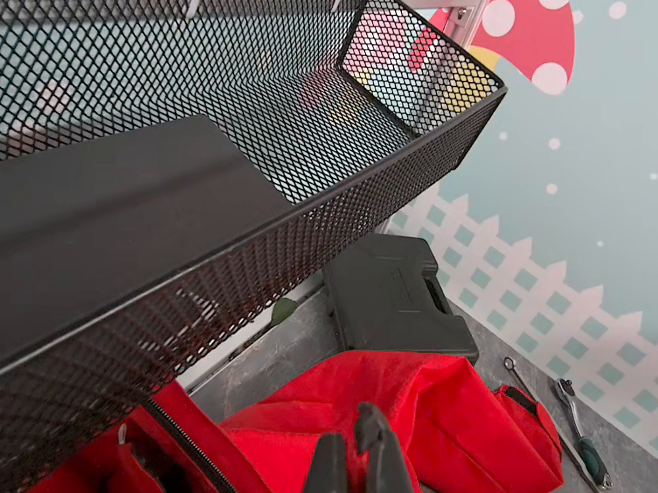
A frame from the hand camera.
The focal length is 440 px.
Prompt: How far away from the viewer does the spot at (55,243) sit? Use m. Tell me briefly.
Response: Roughly 0.169 m.

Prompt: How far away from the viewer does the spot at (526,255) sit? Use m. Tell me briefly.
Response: Roughly 0.708 m.

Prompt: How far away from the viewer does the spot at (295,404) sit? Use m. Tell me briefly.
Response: Roughly 0.495 m.

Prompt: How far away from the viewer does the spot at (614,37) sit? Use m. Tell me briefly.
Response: Roughly 0.528 m.

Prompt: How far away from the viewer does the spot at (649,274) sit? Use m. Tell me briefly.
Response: Roughly 0.606 m.

